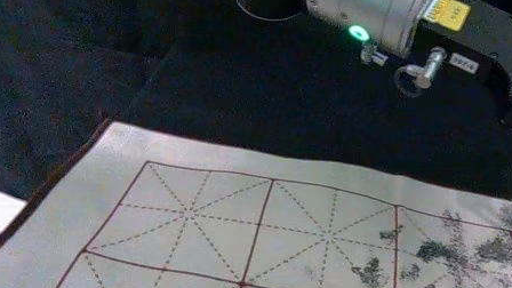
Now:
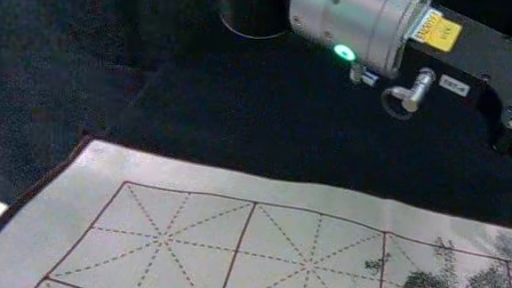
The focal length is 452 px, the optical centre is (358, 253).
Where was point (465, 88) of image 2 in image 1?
[474, 65]
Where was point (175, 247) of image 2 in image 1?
[201, 221]
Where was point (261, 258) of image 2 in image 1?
[282, 231]
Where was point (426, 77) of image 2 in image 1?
[438, 55]
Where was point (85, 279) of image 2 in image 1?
[119, 251]
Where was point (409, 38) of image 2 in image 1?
[422, 18]
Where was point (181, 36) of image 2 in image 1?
[179, 21]
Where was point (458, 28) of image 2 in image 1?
[467, 8]
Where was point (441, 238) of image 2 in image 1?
[449, 210]
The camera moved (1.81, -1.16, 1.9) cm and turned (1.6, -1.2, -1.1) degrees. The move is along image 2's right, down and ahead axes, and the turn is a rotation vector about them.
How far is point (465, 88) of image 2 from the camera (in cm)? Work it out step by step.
Same point in image 1: (474, 65)
Lens distortion: small
Without the rotation = (474, 65) rotated by (-1.6, 1.2, 1.1) degrees = (486, 81)
Parallax in x = 486 - 465 = 21 px
Pixels from centre = 486 - 358 = 128 px
Depth = (focal length · move right - pixels from centre · move ahead) / parallax = (452 · 1.81 - 128 · 1.9) / 21 = (818.12 - 243.2) / 21 = 574.92 / 21 = 27.4 cm
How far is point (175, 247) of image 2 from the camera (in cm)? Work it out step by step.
Same point in image 1: (201, 221)
Lens distortion: small
Without the rotation = (201, 221) rotated by (-1.6, 1.2, 1.1) degrees = (212, 231)
Parallax in x = 212 - 175 = 37 px
Pixels from centre = 212 - 358 = -146 px
Depth = (focal length · move right - pixels from centre · move ahead) / parallax = (452 · 1.81 - (-146) · 1.9) / 37 = (818.12 - (-277.4)) / 37 = 1095.52 / 37 = 29.6 cm
